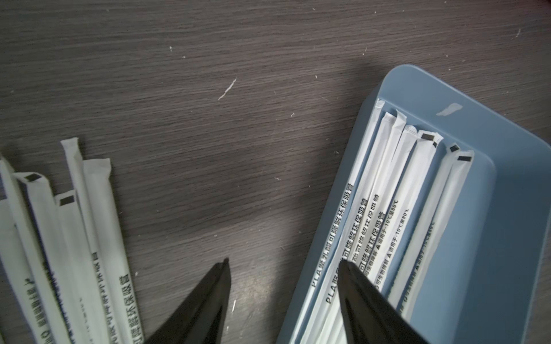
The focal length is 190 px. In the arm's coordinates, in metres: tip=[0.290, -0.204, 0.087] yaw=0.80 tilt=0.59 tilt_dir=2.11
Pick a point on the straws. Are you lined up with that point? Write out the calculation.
Straws: at (417, 193)
Where the gripper would land: (264, 238)
Gap right in the image: about 0.145 m
Gap up in the image: about 0.034 m
Image right, in the arm's axes = (cos(yaw), sin(yaw)) = (cos(0.80), sin(0.80)) = (0.697, 0.717)
Image up, in the arm's axes = (-sin(yaw), cos(yaw)) = (-0.717, 0.697)
Move = gap right * image right + gap up * image up = 0.145 * (0.697, 0.717) + 0.034 * (-0.717, 0.697) = (0.077, 0.128) m
Goal = tip + move = (0.290, -0.204) + (0.077, 0.128) = (0.367, -0.076) m
Distance to move = sqrt(0.077^2 + 0.128^2) = 0.149 m
Lined up (within 0.02 m)? 0.149 >= 0.02, so no
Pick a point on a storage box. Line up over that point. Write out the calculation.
Storage box: at (506, 238)
Where the gripper would land: (264, 238)
Gap right in the image: about 0.228 m
Gap up in the image: about -0.006 m
Image right, in the arm's axes = (cos(yaw), sin(yaw)) = (cos(0.80), sin(0.80)) = (0.697, 0.717)
Image up, in the arm's axes = (-sin(yaw), cos(yaw)) = (-0.717, 0.697)
Move = gap right * image right + gap up * image up = 0.228 * (0.697, 0.717) + (-0.006) * (-0.717, 0.697) = (0.163, 0.159) m
Goal = tip + move = (0.290, -0.204) + (0.163, 0.159) = (0.453, -0.045) m
Distance to move = sqrt(0.163^2 + 0.159^2) = 0.228 m
Already lined up (within 0.02 m)? 0.228 >= 0.02, so no
